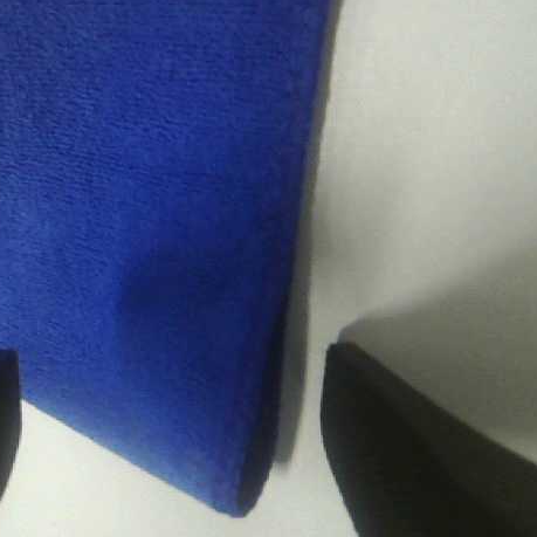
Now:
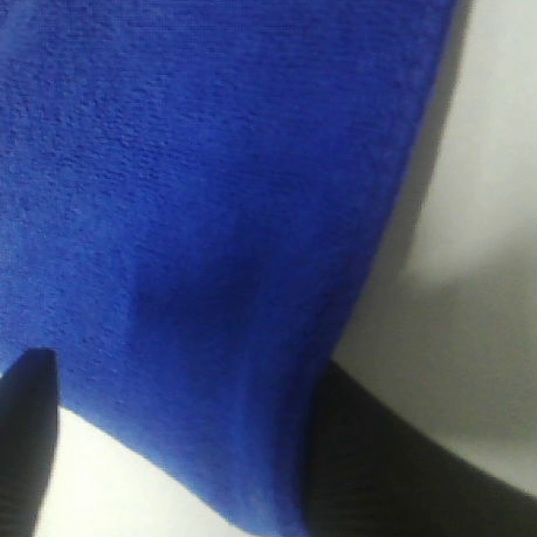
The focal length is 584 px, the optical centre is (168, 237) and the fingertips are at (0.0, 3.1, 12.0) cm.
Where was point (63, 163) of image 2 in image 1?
[8, 170]
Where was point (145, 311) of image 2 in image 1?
[86, 304]
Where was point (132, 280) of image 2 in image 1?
[74, 276]
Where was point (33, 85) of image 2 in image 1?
out of view
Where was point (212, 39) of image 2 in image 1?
[130, 57]
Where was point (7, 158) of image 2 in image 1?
out of view
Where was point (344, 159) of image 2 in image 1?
[254, 159]
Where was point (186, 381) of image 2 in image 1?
[122, 366]
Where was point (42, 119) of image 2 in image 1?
out of view
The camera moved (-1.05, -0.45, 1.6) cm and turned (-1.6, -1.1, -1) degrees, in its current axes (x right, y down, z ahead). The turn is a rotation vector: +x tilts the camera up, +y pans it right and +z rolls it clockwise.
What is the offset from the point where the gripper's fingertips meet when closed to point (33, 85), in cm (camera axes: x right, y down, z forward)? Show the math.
In image 1: out of view, so can't triangulate
Estimated depth: about 13.2 cm
Right of the camera = (x - centre x) * depth / focal length = (33 - 168) * 13.2 / 584 = -3.1 cm
Down from the camera = (y - centre y) * depth / focal length = (85 - 237) * 13.2 / 584 = -3.4 cm
Offset = (right, down, depth) - fingertips = (-3.1, -3.4, 13.2) - (0.0, 3.1, 12.0) = (-3.1, -6.5, 1.2) cm
Between the fingers? no
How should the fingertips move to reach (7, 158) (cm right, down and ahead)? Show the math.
In image 1: out of view, so can't triangulate
Estimated depth: about 14.5 cm
Right of the camera = (x - centre x) * depth / focal length = (7 - 168) * 14.5 / 584 = -4.0 cm
Down from the camera = (y - centre y) * depth / focal length = (158 - 237) * 14.5 / 584 = -2.0 cm
Offset = (right, down, depth) - fingertips = (-4.0, -2.0, 14.5) - (0.0, 3.1, 12.0) = (-4.0, -5.1, 2.5) cm
Between the fingers? no
